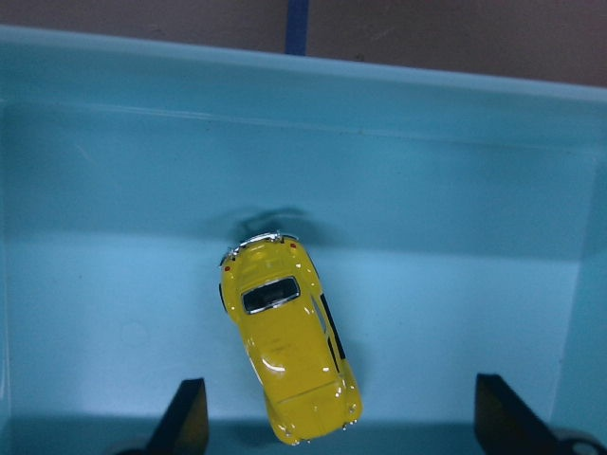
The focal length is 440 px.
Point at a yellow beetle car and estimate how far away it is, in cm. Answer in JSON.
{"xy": [270, 289], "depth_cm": 19.3}
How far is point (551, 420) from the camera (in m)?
0.254
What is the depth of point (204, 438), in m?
0.142
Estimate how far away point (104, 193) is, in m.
0.213
